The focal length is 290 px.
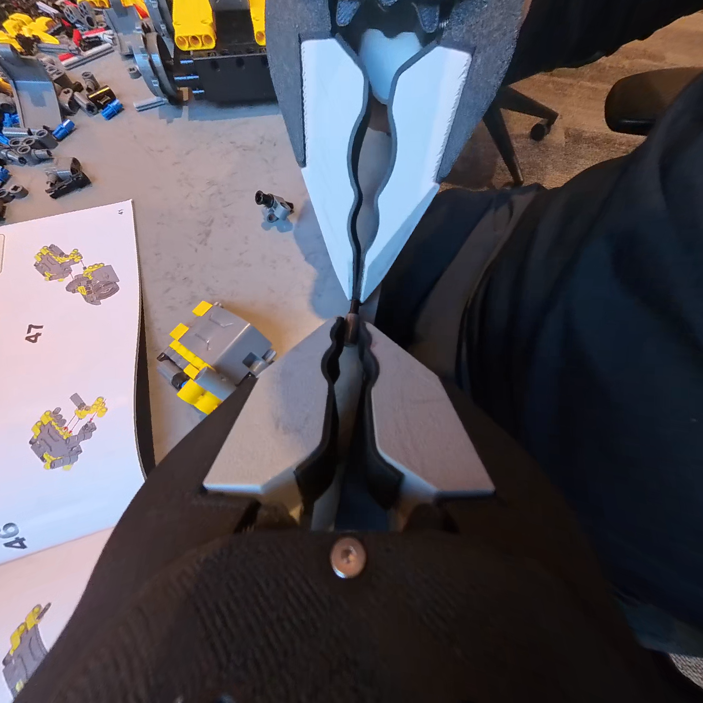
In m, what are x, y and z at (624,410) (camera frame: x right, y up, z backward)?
(0.129, -0.028, -0.139)

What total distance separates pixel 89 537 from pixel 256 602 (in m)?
0.123

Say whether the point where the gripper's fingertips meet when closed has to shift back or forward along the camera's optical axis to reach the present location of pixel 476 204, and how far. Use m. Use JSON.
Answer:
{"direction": "forward", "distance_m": 0.146}

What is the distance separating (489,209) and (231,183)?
0.782 feet

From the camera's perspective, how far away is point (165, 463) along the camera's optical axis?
0.069 metres

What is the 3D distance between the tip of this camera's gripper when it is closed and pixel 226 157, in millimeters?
151

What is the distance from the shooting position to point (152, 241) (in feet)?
0.572

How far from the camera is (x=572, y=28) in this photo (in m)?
0.201

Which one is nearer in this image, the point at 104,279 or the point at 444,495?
the point at 444,495

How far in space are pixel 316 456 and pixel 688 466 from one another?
0.158m

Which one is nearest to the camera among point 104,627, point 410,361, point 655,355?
point 104,627

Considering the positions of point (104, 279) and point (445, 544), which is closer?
point (445, 544)

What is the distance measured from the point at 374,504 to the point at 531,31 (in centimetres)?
31.0

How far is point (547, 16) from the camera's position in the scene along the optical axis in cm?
19.2

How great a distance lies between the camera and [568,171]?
1.139 meters

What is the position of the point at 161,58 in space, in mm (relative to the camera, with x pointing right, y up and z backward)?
(-122, 188, -189)

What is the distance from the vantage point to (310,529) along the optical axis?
125 millimetres

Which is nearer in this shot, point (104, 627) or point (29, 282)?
point (104, 627)

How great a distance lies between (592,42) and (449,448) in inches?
12.65

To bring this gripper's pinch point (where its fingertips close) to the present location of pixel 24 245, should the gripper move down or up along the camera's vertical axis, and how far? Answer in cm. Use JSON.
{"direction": "up", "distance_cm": 4.6}

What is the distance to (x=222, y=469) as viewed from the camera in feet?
0.222

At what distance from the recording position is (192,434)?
76 millimetres

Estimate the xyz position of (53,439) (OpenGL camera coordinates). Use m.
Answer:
(-0.123, -0.037, -0.122)

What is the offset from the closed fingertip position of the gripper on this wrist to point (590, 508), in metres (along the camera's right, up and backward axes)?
(0.135, -0.104, -0.014)

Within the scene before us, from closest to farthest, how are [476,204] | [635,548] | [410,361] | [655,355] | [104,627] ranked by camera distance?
1. [104,627]
2. [410,361]
3. [655,355]
4. [635,548]
5. [476,204]

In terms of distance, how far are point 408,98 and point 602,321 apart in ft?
0.444

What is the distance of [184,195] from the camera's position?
18.7 cm
